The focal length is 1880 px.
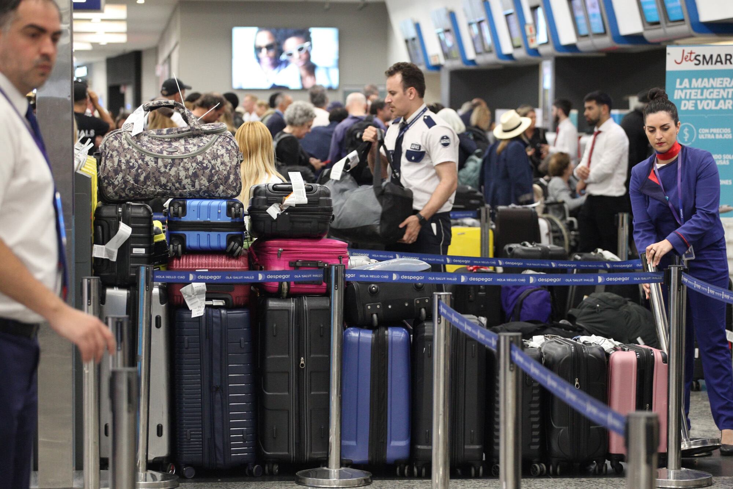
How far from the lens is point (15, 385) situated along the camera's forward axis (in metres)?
4.30

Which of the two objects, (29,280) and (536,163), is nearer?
(29,280)

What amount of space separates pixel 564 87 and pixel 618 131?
12.2 meters

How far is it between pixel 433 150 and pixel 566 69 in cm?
1818

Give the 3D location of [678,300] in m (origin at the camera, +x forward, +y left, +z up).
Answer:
(8.04, -1.33, -0.24)

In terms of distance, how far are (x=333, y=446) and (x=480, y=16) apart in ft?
80.0

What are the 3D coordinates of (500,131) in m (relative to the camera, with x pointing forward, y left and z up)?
(17.95, -1.28, 1.08)

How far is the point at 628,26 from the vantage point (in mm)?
21547

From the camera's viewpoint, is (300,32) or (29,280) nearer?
(29,280)

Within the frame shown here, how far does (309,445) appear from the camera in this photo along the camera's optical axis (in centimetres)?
814

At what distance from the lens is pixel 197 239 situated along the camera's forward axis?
8023 mm

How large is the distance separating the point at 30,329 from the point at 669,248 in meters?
4.78

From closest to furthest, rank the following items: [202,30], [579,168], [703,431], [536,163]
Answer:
1. [703,431]
2. [579,168]
3. [536,163]
4. [202,30]

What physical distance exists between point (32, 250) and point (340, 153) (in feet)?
40.2

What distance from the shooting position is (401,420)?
8.17 meters

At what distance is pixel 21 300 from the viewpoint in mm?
4051

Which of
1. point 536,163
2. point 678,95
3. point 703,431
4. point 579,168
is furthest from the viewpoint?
point 536,163

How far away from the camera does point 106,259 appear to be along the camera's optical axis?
26.4 feet

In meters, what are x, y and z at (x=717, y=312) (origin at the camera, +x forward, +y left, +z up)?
(8.92, -1.66, -0.32)

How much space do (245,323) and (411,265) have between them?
1.07 meters

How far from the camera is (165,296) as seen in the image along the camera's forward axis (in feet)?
26.2

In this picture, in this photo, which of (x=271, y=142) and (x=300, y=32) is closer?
(x=271, y=142)

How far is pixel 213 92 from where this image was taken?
55.7 ft
